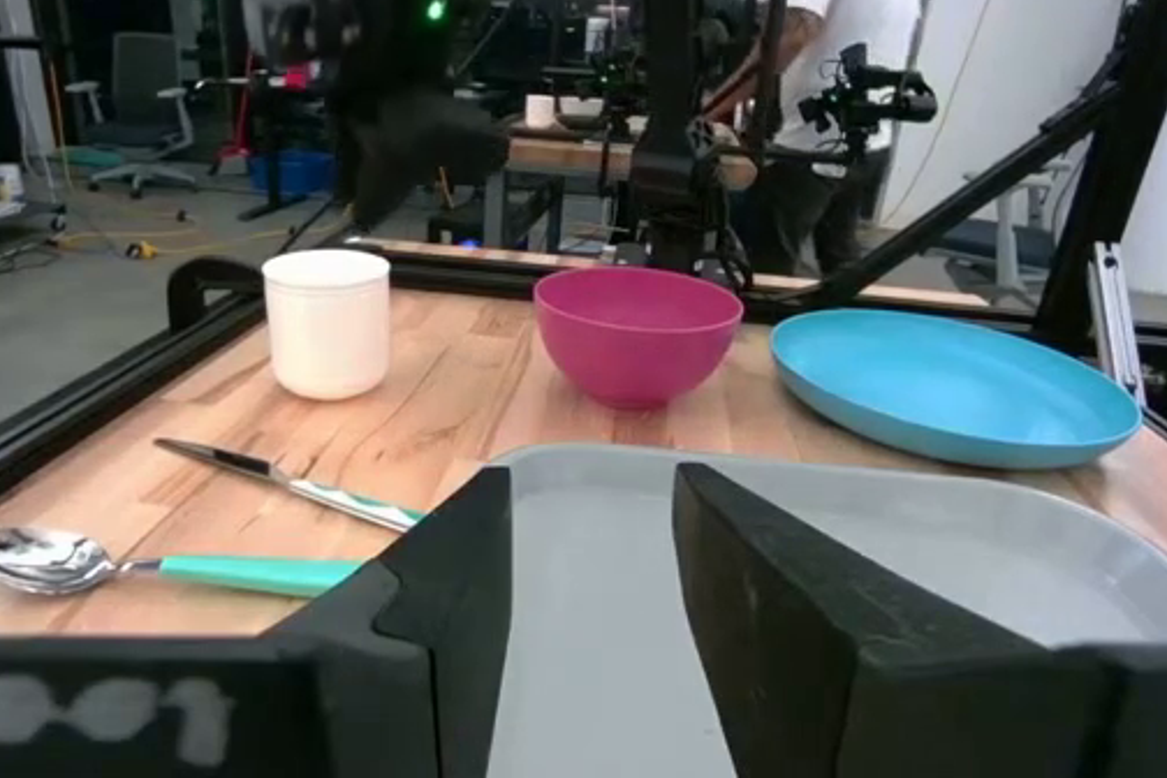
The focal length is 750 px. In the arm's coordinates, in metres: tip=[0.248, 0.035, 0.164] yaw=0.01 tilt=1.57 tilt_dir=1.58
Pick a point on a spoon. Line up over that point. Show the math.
Spoon: pixel (47, 561)
Where the gripper would land: below the image
Gap right in the image ≈ -0.217 m
Gap up in the image ≈ 0.182 m
Image right, in the arm's axes = (cos(yaw), sin(yaw)) = (cos(0.01), sin(0.01)) = (1.000, 0.010)
Image up, in the arm's axes = (-sin(yaw), cos(yaw)) = (-0.010, 1.000)
Move = gap right × image right + gap up × image up = -0.217 × (1.000, 0.010) + 0.182 × (-0.010, 1.000) = (-0.219, 0.180) m
Target = tip + move = (0.248, 0.035) + (-0.219, 0.180) = (0.029, 0.215) m
Length of the move = √((-0.219)² + 0.180²) = 0.283 m
Lined up before the move (within 0.02 m)? 0.283 ≥ 0.02, so no
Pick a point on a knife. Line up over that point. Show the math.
Knife: pixel (385, 515)
Where the gripper would land: below the image
Gap right in the image ≈ -0.080 m
Gap up in the image ≈ 0.245 m
Image right, in the arm's axes = (cos(yaw), sin(yaw)) = (cos(0.01), sin(0.01)) = (1.000, 0.010)
Image up, in the arm's axes = (-sin(yaw), cos(yaw)) = (-0.010, 1.000)
Move = gap right × image right + gap up × image up = -0.080 × (1.000, 0.010) + 0.245 × (-0.010, 1.000) = (-0.082, 0.244) m
Target = tip + move = (0.248, 0.035) + (-0.082, 0.244) = (0.166, 0.279) m
Length of the move = √((-0.082)² + 0.244²) = 0.257 m
Lined up before the move (within 0.02 m)? 0.257 ≥ 0.02, so no
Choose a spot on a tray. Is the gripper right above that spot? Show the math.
Tray: pixel (1024, 556)
Where the gripper would land: below the image
Gap right in the image ≈ 0.260 m
Gap up in the image ≈ 0.242 m
Image right, in the arm's axes = (cos(yaw), sin(yaw)) = (cos(0.01), sin(0.01)) = (1.000, 0.010)
Image up, in the arm's axes = (-sin(yaw), cos(yaw)) = (-0.010, 1.000)
Move = gap right × image right + gap up × image up = 0.260 × (1.000, 0.010) + 0.242 × (-0.010, 1.000) = (0.258, 0.245) m
Target = tip + move = (0.248, 0.035) + (0.258, 0.245) = (0.506, 0.280) m
Length of the move = √(0.258² + 0.245²) = 0.356 m
Lined up (within 0.02 m)? 0.356 ≥ 0.02, so no
